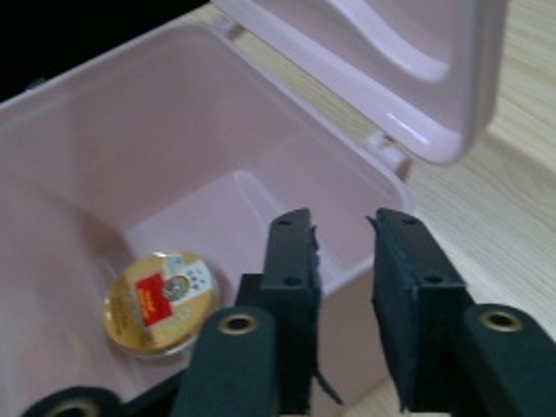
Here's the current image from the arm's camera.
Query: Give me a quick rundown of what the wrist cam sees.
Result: A pale pink plastic box sits on a light wood-grain surface with its hinged lid swung up. Inside is a round gold-topped container with a red label. Two dark gripper fingers reach in from the bottom of the frame.
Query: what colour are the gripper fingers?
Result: Black, or very dark grey
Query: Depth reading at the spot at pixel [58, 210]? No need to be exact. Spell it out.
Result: thirty centimetres
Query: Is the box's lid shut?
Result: No, it's open.
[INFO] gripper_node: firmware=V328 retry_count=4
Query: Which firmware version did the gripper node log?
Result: The gripper node logged firmware V328.
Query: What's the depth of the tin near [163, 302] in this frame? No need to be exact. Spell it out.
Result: twenty-nine centimetres
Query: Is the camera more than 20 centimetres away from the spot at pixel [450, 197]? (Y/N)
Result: Y
